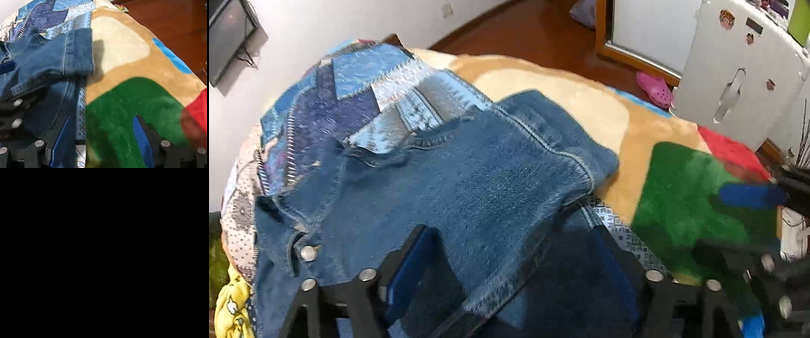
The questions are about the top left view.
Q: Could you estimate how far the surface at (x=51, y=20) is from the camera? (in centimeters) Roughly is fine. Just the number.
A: 48
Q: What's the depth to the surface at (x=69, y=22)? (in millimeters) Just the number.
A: 347
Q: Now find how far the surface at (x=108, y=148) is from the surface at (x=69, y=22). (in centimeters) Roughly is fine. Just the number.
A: 35
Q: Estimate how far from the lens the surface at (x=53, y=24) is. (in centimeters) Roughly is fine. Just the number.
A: 45
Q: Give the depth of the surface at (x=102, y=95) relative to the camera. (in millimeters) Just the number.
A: 178
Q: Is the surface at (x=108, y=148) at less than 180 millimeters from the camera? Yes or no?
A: Yes.
